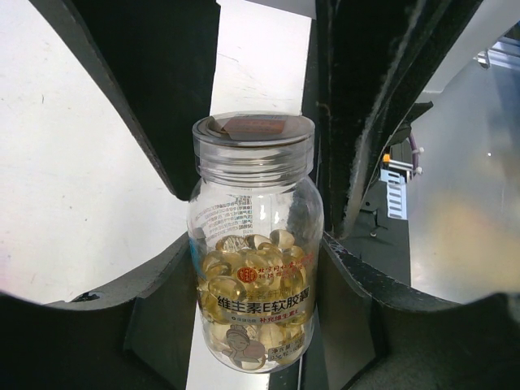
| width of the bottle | 0.047 m |
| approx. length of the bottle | 0.101 m |
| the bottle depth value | 0.104 m |
